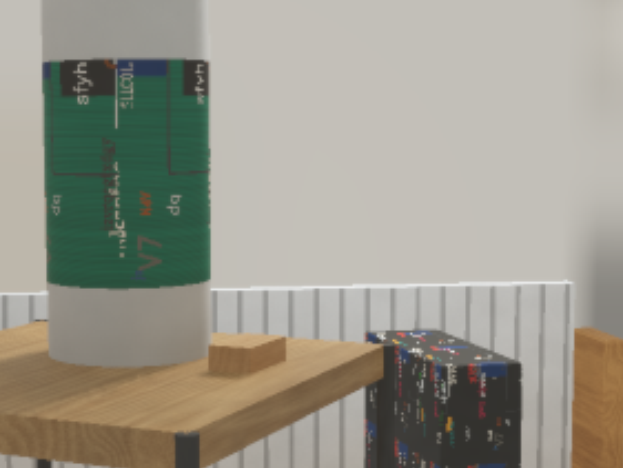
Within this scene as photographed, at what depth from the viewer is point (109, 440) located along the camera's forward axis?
55.9 cm

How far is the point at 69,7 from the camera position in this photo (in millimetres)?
683

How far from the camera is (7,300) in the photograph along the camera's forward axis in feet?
4.263

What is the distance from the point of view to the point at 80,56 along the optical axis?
2.239ft

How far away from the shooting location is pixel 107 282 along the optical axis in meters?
0.688
